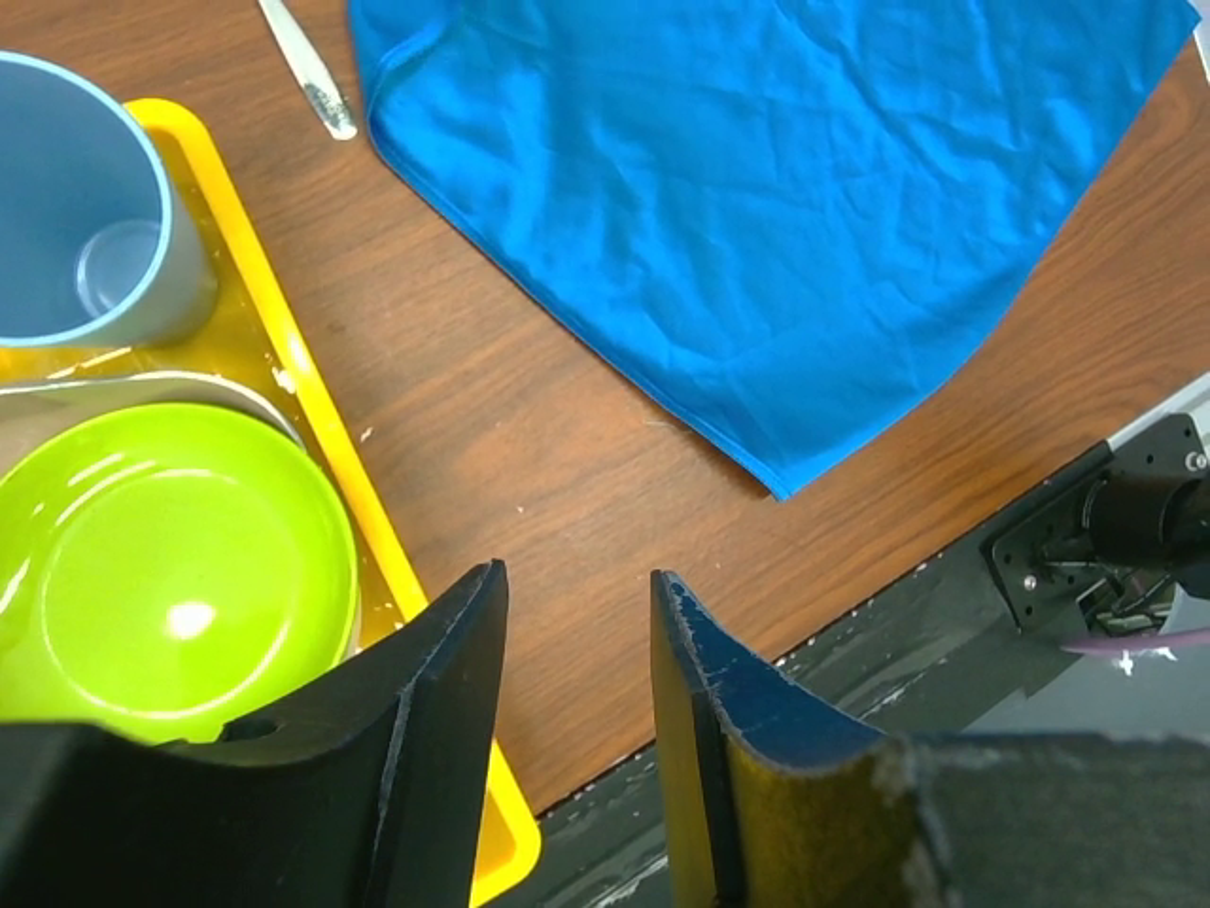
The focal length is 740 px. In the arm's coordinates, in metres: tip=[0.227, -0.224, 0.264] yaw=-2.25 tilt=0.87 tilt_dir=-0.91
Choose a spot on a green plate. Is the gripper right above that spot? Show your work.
Green plate: pixel (178, 557)
Where the gripper would land: (468, 505)
Offset right in the image ~ -0.122 m
Offset up in the image ~ -0.016 m
Image right, in the arm's axes = (cos(yaw), sin(yaw)) = (cos(-2.25), sin(-2.25)) = (-0.628, -0.778)
Image up, in the arm's axes = (-sin(yaw), cos(yaw)) = (0.778, -0.628)
Move = offset right * image right + offset up * image up = -0.122 * (-0.628, -0.778) + (-0.016) * (0.778, -0.628) = (0.064, 0.105) m
Goal = tip + move = (0.227, -0.224) + (0.064, 0.105) = (0.291, -0.119) m
Length of the move = sqrt(0.064**2 + 0.105**2) = 0.123 m
Lined up (within 0.02 m)? 0.123 >= 0.02, so no
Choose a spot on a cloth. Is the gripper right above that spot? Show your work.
Cloth: pixel (783, 207)
Where the gripper would land: (468, 505)
Offset right in the image ~ 0.186 m
Offset up in the image ~ 0.176 m
Image right, in the arm's axes = (cos(yaw), sin(yaw)) = (cos(-2.25), sin(-2.25)) = (-0.628, -0.778)
Image up, in the arm's axes = (-sin(yaw), cos(yaw)) = (0.778, -0.628)
Move = offset right * image right + offset up * image up = 0.186 * (-0.628, -0.778) + 0.176 * (0.778, -0.628) = (0.020, -0.255) m
Goal = tip + move = (0.227, -0.224) + (0.020, -0.255) = (0.247, -0.479) m
Length of the move = sqrt(0.020**2 + (-0.255)**2) = 0.256 m
Lined up (within 0.02 m)? 0.256 >= 0.02, so no
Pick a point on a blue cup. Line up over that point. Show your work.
Blue cup: pixel (103, 256)
Where the gripper would land: (468, 505)
Offset right in the image ~ -0.166 m
Offset up in the image ~ 0.117 m
Image right, in the arm's axes = (cos(yaw), sin(yaw)) = (cos(-2.25), sin(-2.25)) = (-0.628, -0.778)
Image up, in the arm's axes = (-sin(yaw), cos(yaw)) = (0.778, -0.628)
Move = offset right * image right + offset up * image up = -0.166 * (-0.628, -0.778) + 0.117 * (0.778, -0.628) = (0.195, 0.056) m
Goal = tip + move = (0.227, -0.224) + (0.195, 0.056) = (0.422, -0.168) m
Length of the move = sqrt(0.195**2 + 0.056**2) = 0.203 m
Lined up before moving (within 0.02 m)? 0.203 >= 0.02, so no
